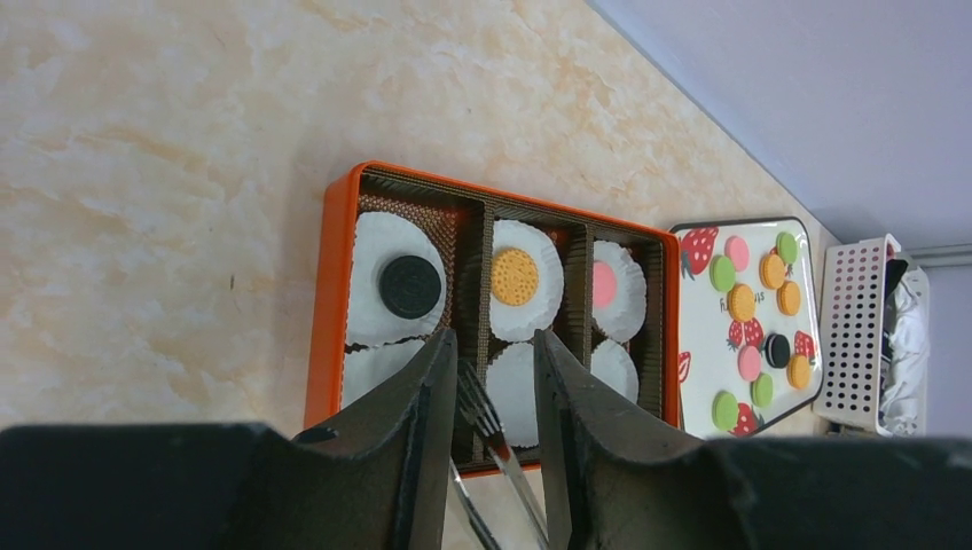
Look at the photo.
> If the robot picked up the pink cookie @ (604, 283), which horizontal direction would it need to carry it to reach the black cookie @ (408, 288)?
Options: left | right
left
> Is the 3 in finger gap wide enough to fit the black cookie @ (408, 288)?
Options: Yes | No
Yes
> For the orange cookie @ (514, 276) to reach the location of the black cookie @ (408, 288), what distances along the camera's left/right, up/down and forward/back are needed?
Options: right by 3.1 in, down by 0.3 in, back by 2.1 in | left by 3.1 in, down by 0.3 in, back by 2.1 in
left by 3.1 in, down by 0.3 in, back by 2.1 in
